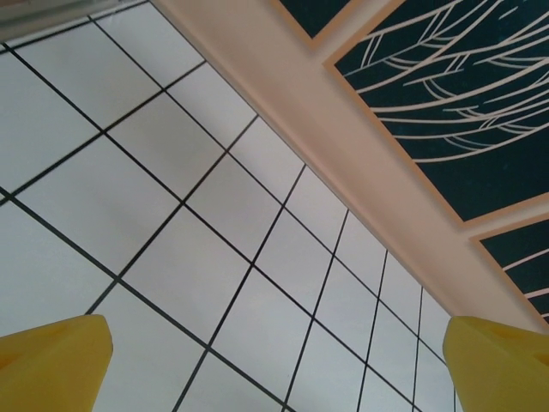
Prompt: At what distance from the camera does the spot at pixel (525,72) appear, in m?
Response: 0.369

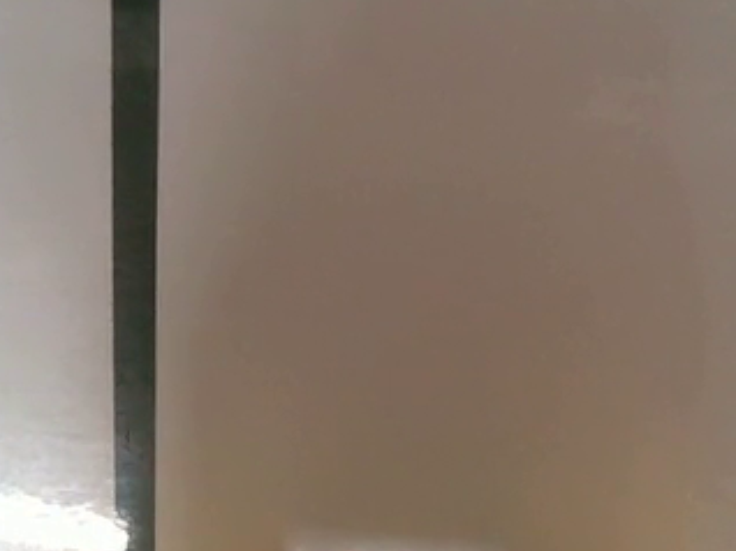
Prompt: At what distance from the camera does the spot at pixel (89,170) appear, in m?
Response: 0.078

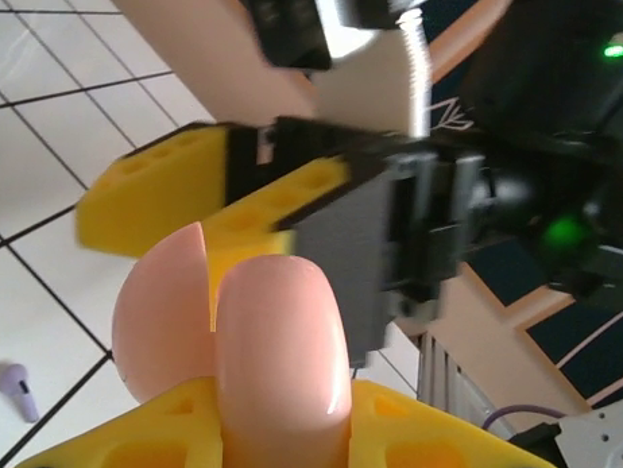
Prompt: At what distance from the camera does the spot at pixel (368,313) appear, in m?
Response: 0.154

